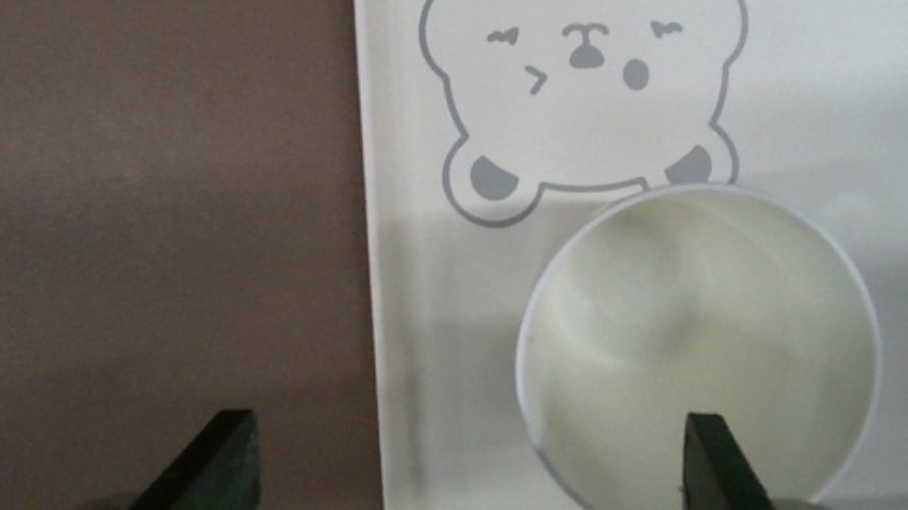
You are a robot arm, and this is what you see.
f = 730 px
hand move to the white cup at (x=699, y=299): Right by 6.9 centimeters, then up by 1.8 centimeters, then forward by 6.8 centimeters.
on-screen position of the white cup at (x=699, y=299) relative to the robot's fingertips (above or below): Above.
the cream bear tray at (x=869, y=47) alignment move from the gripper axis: Right by 12.4 centimeters, then up by 9.8 centimeters.
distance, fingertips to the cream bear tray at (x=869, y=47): 17.5 centimeters.
